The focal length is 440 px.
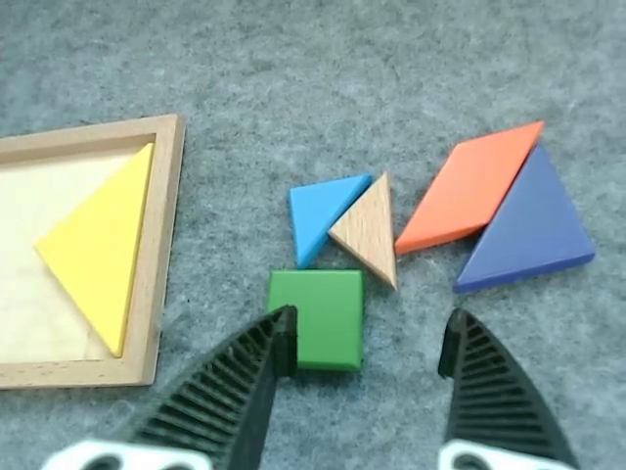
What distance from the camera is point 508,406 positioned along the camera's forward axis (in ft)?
0.278

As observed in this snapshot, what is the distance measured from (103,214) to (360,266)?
112mm

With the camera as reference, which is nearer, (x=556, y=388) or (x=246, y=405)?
(x=246, y=405)

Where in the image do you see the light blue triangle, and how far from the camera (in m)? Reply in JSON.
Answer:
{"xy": [318, 217], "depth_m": 0.170}

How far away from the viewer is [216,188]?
19.5 cm

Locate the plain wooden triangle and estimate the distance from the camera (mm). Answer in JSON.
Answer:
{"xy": [369, 230], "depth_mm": 163}

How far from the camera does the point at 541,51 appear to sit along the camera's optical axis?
0.189m

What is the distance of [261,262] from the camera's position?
17.7 cm

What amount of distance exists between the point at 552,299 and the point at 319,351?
8.0 centimetres

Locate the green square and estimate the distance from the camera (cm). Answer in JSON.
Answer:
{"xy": [318, 318], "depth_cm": 15.4}

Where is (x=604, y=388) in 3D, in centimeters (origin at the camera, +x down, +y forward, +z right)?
(4.7, 13.7, 8.7)

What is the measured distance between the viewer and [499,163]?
163 millimetres

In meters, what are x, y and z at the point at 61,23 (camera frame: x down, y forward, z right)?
(-0.127, 0.264, -0.158)

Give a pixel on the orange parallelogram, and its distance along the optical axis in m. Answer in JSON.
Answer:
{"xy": [469, 186], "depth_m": 0.162}

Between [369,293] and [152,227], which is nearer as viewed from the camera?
[369,293]

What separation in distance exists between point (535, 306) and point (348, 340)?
6.4 cm

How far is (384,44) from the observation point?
0.683 ft

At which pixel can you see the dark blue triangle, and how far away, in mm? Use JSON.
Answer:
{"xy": [528, 230], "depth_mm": 150}

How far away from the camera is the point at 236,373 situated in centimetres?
9.7

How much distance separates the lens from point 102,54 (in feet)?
0.807

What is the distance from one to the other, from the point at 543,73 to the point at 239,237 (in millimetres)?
144

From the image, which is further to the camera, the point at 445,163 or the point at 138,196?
the point at 138,196
